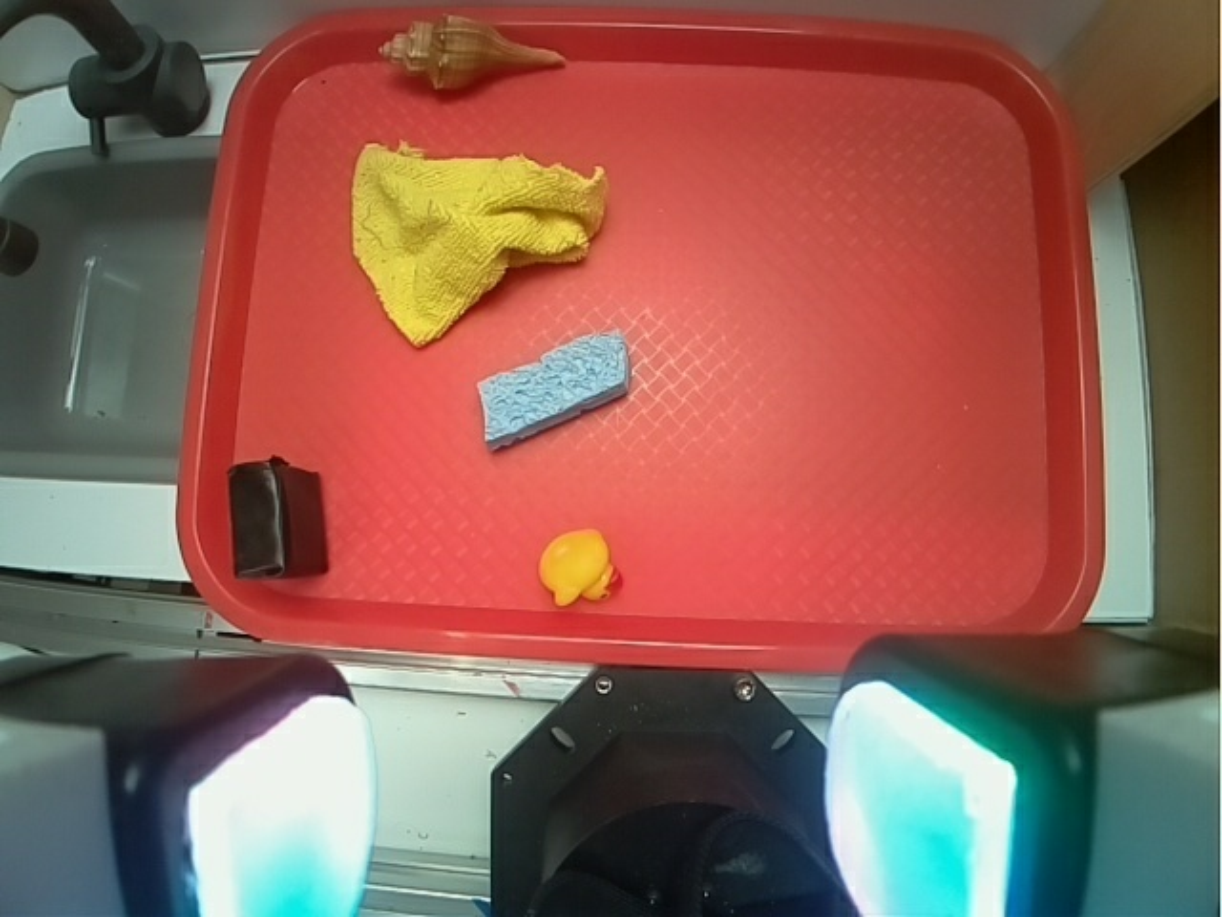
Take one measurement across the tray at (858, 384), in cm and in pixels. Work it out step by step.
True span ~ 46.2 cm
Edge pixels: (198, 321), (1097, 354)
Span in pixels = sqrt((1097 - 198)**2 + (354 - 321)**2) = 900 px
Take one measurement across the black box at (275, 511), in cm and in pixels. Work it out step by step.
True span ~ 5.6 cm
Edge pixels: (272, 459), (280, 577)
Span in pixels = sqrt((280 - 272)**2 + (577 - 459)**2) = 118 px
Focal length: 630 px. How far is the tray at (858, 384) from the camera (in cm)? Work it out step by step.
Depth = focal length * true span / span in pixels = 630 * 46.2 / 900 = 32.3 cm
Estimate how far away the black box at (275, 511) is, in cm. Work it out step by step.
Depth = focal length * true span / span in pixels = 630 * 5.6 / 118 = 29.9 cm
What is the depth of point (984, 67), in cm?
32.1
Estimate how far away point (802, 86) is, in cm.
33.2
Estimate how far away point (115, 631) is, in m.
0.337
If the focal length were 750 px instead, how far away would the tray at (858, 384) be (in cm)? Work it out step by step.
Depth = focal length * true span / span in pixels = 750 * 46.2 / 900 = 38.5 cm
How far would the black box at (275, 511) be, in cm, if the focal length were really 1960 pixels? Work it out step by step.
Depth = focal length * true span / span in pixels = 1960 * 5.6 / 118 = 93.0 cm
